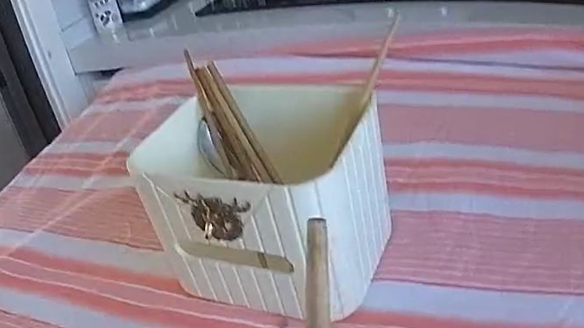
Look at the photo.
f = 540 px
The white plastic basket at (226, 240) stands 120 millimeters high.
